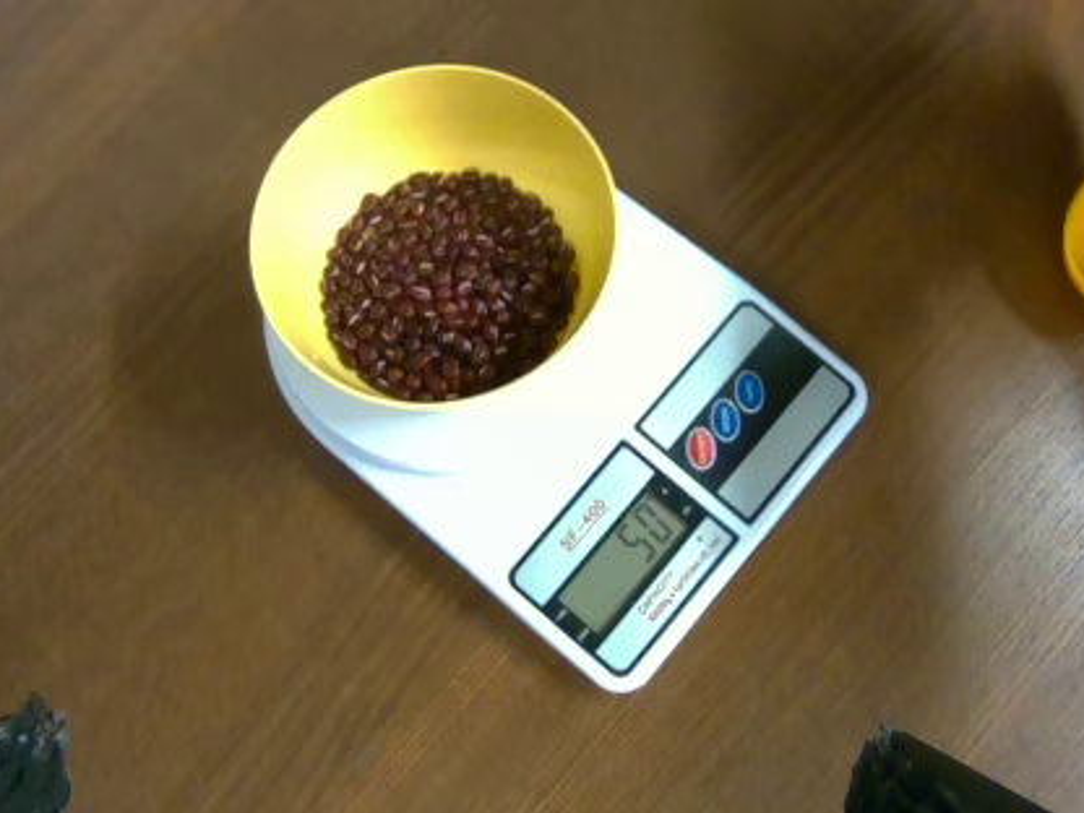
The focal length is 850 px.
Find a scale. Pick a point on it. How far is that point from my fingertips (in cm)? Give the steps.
Where the fingertips would meet: pixel (462, 770), depth ≈ 9.5 cm
Scale: pixel (600, 496), depth ≈ 31.1 cm
Forward = object depth − fingertip depth = 31.1 − 9.5 = 21.6 cm
Right of the fingertips ≈ 4.8 cm
Down from the fingertips ≈ -2.5 cm
Total distance = √(forward² + right² + down²) = √(21.6² + 4.8² + (-2.5)²) = 22.3 cm
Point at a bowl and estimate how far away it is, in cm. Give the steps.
Position in the image: (431, 118)
Edge pixels: (251, 238), (616, 238)
Apparent size = 616 − 251 = 365 px
True size ≈ 11.9 cm
Depth = focal length × true size ÷ apparent size = 850 × 11.9 ÷ 365 = 27.7 cm
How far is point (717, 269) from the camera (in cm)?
32.6
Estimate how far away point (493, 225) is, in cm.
31.0
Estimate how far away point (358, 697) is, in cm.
32.2
